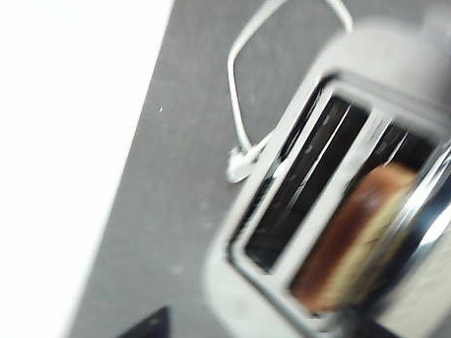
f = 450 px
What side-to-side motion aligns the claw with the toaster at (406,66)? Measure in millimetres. right: 99 mm
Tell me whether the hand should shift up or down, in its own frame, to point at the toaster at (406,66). up
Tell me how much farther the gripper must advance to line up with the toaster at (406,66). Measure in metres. about 0.20 m
